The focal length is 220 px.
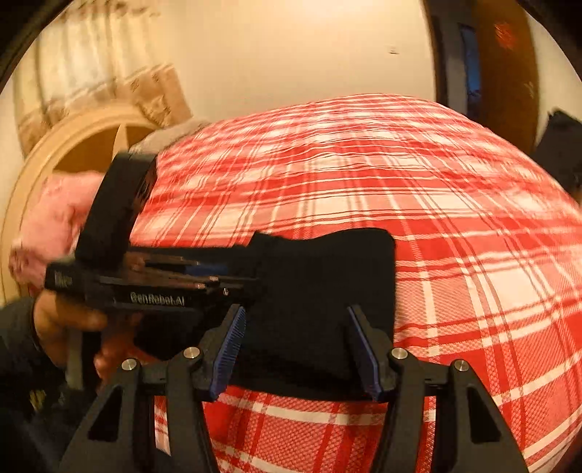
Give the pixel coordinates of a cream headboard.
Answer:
(61, 142)

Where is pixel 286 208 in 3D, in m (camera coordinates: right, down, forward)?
(-0.010, -0.061, 0.324)

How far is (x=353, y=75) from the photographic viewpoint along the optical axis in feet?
5.237

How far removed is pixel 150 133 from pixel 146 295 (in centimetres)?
169.1

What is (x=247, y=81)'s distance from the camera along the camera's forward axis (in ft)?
5.309

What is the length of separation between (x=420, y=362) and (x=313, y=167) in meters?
0.400

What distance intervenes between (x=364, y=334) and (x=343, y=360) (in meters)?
0.047

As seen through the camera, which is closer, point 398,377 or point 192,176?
point 398,377

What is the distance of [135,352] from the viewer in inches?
7.71

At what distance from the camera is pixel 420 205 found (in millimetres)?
249

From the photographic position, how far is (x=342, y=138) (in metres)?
0.508

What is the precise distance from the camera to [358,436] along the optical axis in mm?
84

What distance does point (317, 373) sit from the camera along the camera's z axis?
0.126 metres

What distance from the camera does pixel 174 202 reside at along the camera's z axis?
0.444 m

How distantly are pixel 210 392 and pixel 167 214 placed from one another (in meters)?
0.439

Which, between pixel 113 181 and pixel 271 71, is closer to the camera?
pixel 113 181

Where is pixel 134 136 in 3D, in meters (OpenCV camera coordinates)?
(-1.075, -0.769, 1.090)

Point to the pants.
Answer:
[327,284]

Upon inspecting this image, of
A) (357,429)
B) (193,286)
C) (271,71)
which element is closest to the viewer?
(357,429)
